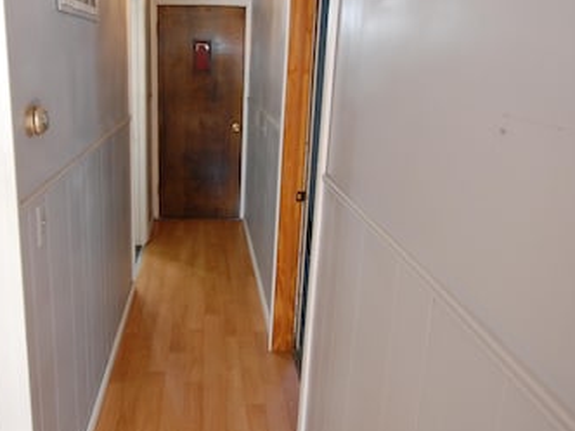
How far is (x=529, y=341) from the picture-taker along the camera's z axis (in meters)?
0.68

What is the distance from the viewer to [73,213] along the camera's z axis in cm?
168

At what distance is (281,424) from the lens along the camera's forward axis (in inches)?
89.1

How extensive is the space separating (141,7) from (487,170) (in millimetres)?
3478

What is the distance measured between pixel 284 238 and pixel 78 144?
119cm

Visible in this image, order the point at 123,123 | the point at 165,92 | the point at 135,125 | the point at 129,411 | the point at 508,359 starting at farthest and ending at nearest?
1. the point at 165,92
2. the point at 135,125
3. the point at 123,123
4. the point at 129,411
5. the point at 508,359

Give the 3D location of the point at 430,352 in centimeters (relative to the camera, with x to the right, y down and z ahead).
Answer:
(25, 24, 94)

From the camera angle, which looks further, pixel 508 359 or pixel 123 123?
pixel 123 123

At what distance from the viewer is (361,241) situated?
129 cm

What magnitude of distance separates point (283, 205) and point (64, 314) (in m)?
1.21

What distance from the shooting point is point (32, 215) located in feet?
4.08

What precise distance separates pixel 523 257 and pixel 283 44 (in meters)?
2.03

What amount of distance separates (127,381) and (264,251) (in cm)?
117

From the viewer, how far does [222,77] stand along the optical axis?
423 centimetres

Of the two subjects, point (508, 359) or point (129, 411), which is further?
point (129, 411)

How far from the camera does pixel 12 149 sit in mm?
1088

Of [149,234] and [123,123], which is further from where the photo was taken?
[149,234]

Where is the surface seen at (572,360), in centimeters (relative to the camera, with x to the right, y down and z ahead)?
(31, 16, 61)

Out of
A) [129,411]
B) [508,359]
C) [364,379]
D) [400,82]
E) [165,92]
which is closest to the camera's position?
[508,359]

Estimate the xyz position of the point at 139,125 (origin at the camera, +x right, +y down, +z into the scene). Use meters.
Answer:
(-1.18, -0.71, 3.62)

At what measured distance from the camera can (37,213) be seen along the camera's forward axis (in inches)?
50.5

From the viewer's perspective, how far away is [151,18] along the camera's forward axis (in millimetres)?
3878

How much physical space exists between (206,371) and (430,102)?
2.04 m
